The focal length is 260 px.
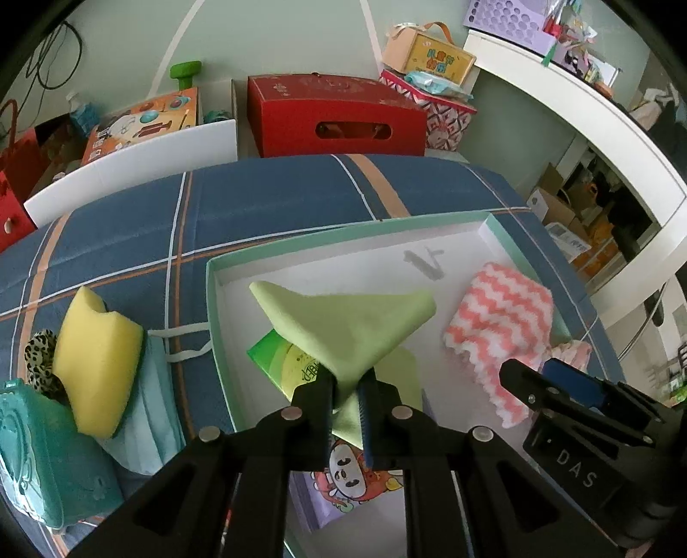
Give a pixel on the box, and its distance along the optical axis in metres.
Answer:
(502, 240), 0.253 metres

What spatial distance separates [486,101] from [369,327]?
1.025 metres

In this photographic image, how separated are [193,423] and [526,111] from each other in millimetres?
1365

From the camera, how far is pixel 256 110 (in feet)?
1.173

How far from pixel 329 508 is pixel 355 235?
19.4 centimetres

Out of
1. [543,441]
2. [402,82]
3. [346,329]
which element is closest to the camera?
[543,441]

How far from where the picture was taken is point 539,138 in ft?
2.835

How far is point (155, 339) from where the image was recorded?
5.34 inches

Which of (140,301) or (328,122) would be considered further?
(328,122)

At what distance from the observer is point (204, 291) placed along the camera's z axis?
0.187 m

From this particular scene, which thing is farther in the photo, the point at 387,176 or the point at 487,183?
the point at 487,183

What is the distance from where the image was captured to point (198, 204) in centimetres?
23.4

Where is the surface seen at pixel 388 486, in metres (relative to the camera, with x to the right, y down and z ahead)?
(0.025, 0.104, 0.115)

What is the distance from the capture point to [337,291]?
20.3 cm

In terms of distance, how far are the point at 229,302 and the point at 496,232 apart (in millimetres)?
280

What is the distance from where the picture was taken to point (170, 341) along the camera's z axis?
0.524 ft

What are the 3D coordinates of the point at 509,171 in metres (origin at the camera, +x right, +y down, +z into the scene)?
(0.845, -0.631, 1.030)

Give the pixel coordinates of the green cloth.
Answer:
[343, 326]

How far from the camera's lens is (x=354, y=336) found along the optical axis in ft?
0.381
